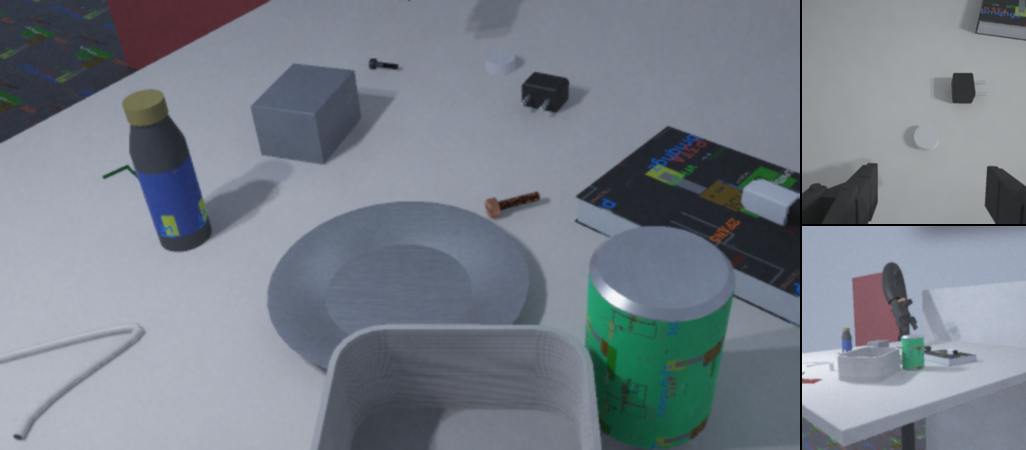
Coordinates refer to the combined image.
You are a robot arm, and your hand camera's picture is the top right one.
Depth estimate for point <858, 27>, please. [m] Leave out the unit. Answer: 0.338
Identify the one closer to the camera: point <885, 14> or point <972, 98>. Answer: point <972, 98>
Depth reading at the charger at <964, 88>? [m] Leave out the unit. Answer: 0.225
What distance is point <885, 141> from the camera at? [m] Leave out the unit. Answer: 0.224
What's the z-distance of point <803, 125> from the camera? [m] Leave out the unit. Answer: 0.243
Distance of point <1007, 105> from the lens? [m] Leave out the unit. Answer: 0.236
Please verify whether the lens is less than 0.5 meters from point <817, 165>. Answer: yes
